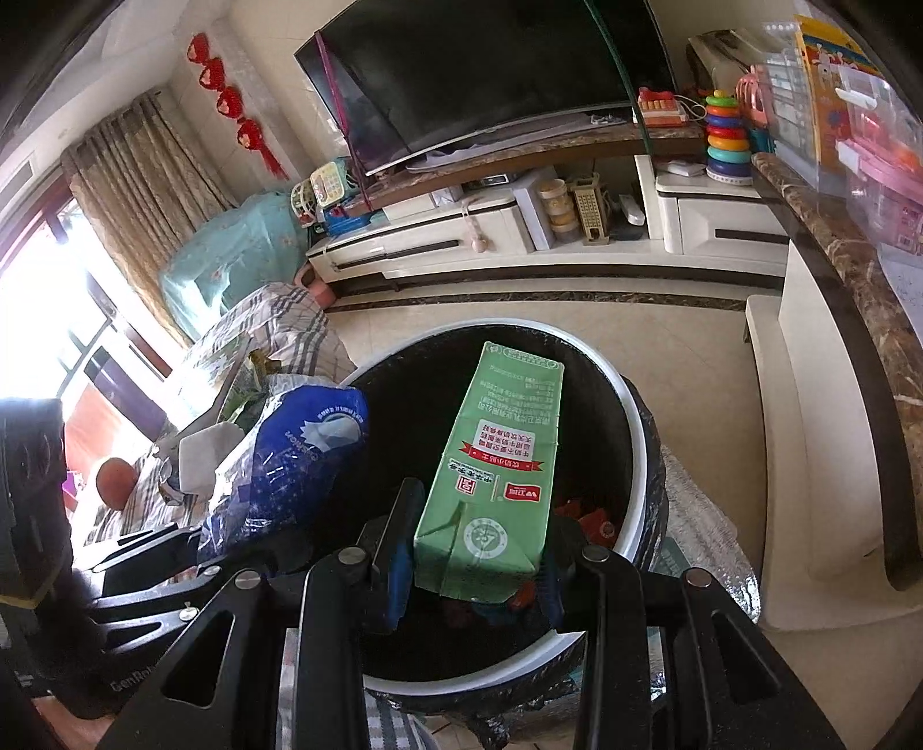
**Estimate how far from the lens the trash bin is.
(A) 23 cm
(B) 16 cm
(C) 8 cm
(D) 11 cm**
A

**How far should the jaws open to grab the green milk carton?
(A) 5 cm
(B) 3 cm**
B

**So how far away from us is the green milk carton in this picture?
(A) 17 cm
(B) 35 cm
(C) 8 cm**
C

